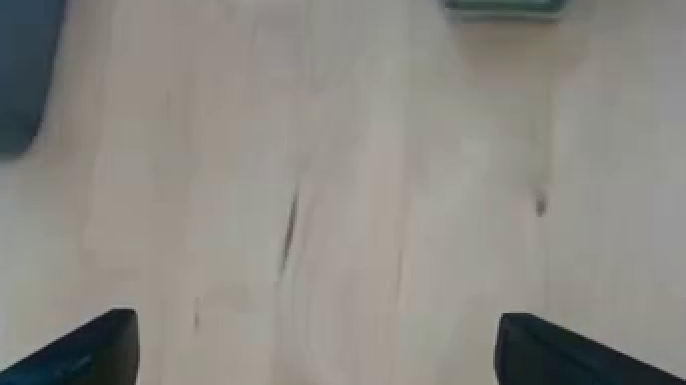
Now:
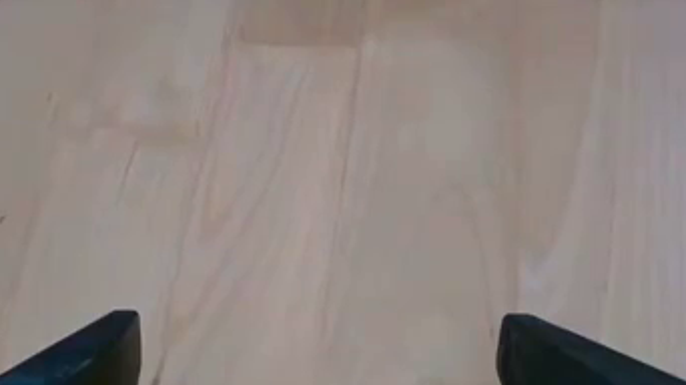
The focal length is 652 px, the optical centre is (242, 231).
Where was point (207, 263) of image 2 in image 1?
[320, 115]
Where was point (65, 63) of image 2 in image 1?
out of view
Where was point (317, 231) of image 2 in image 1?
[400, 79]
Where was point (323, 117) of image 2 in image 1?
out of view
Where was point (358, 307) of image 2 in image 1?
[433, 133]
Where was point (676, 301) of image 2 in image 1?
[681, 97]
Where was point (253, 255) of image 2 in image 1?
[353, 105]
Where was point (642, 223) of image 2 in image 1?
[660, 36]
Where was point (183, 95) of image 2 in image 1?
out of view
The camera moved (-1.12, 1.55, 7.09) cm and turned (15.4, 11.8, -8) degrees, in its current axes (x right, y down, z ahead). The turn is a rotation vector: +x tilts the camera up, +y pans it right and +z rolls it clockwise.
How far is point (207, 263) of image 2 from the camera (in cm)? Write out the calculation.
In image 1: (320, 115)
Lens distortion: small
Without the rotation = (320, 115) rotated by (-15.4, -11.8, 8) degrees = (188, 294)
Parallax in y = 294 - 263 = 31 px
Pixels from centre = 294 - 231 = 63 px
Depth = (focal length * move down - pixels from centre * move ahead) / parallax = (652 * 1.55 - 63 * 7.09) / 31 = (1010.6 - 446.67) / 31 = 563.93 / 31 = 18.2 cm
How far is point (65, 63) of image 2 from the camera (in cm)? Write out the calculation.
In image 1: out of view, so can't triangulate
Depth by eye ~ 22.5 cm
